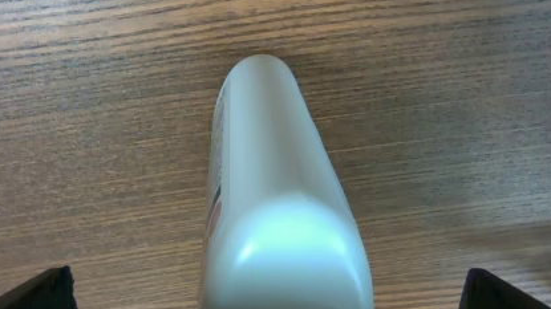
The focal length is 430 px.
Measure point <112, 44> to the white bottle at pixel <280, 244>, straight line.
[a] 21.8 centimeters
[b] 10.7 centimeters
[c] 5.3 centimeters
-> b
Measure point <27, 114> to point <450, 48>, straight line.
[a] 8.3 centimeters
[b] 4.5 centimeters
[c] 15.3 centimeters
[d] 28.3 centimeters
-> c
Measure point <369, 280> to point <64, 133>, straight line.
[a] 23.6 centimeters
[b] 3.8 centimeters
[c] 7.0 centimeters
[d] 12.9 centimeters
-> d
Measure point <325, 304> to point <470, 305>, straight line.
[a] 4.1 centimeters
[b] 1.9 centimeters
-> a
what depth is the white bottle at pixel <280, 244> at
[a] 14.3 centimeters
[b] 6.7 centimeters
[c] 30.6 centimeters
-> b
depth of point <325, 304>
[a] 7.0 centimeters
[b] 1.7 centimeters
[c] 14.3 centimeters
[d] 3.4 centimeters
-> a
